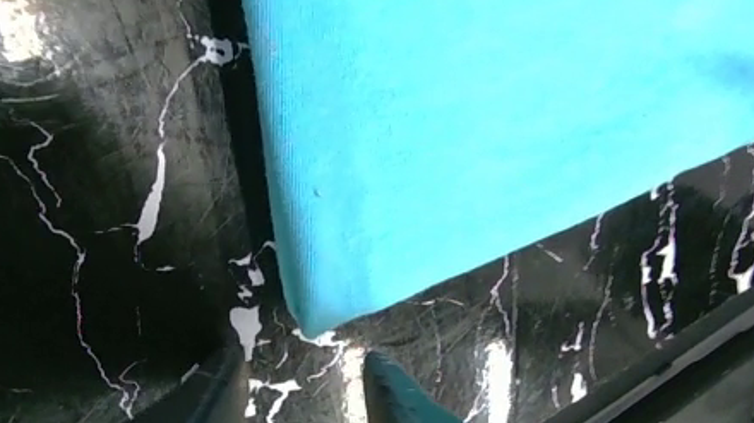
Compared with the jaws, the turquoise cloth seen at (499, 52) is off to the right.
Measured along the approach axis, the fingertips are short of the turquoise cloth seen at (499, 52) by 53 millimetres.
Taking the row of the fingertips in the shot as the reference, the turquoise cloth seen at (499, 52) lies above it.
